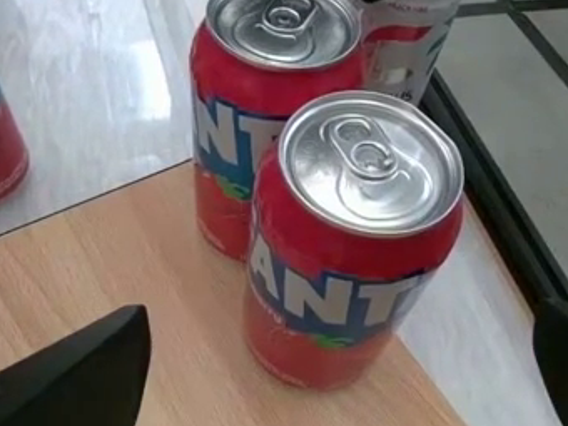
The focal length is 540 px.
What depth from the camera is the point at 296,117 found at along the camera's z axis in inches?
6.54

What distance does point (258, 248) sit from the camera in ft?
0.580

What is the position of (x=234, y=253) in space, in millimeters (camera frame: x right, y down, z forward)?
(-24, 20, 267)

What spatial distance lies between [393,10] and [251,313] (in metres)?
0.150

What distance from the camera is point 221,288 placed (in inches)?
10.76

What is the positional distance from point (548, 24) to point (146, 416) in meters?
2.367

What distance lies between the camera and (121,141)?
382 mm

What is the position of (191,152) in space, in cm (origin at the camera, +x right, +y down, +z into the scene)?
(-6.4, -4.1, 38.2)

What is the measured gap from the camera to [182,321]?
0.260m

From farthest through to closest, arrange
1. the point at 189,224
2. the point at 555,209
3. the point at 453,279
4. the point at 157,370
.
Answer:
1. the point at 555,209
2. the point at 453,279
3. the point at 189,224
4. the point at 157,370

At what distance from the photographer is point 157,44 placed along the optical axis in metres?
0.448

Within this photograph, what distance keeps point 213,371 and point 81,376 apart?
0.582 feet

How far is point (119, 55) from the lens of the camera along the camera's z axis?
43.4 cm

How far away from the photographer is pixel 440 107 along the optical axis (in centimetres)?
42.0

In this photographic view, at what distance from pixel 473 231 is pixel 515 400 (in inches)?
4.58

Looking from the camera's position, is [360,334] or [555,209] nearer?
[360,334]

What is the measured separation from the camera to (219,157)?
215 mm

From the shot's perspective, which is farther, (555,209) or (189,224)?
(555,209)

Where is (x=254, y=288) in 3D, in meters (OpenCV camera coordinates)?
(-0.011, 0.028, 0.201)

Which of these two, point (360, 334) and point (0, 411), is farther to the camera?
point (360, 334)

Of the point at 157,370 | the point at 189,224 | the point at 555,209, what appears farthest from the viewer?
the point at 555,209

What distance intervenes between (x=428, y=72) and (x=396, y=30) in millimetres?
38

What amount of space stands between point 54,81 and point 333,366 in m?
0.314
